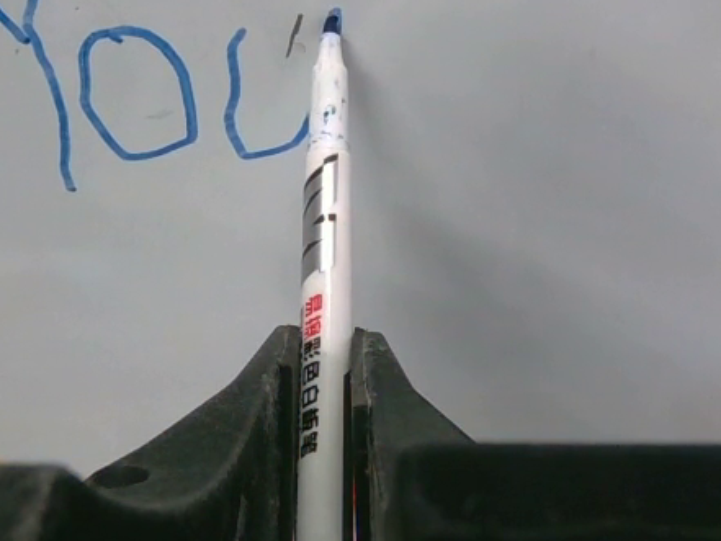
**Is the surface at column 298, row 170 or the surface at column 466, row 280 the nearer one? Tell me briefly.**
The surface at column 298, row 170 is closer.

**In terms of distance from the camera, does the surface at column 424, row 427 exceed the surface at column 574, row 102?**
no

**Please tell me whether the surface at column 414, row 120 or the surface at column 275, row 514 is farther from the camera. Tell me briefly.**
I think the surface at column 414, row 120.

